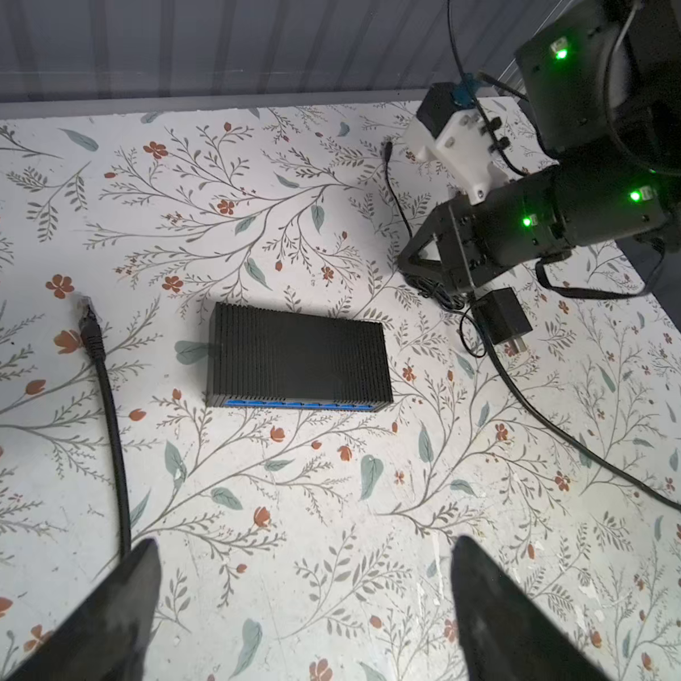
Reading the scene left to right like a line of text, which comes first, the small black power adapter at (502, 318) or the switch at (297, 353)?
the switch
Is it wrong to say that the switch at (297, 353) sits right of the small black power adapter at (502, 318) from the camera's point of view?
yes
